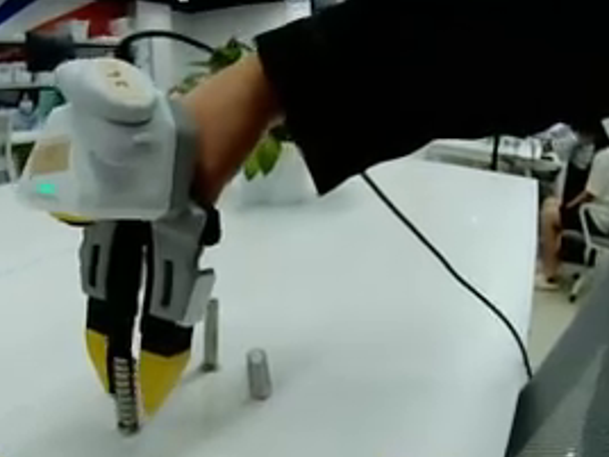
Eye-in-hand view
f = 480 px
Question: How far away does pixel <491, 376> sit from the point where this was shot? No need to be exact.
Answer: Roughly 38 centimetres from the viewpoint.

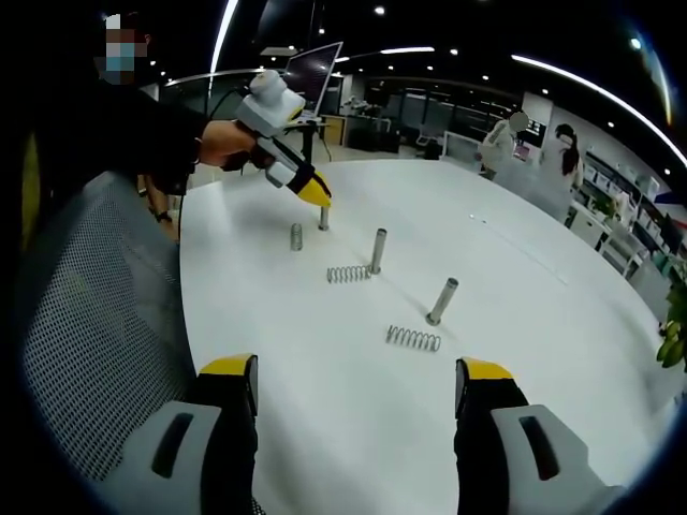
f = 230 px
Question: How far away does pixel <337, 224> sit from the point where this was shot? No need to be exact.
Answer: Roughly 37 centimetres from the viewpoint.

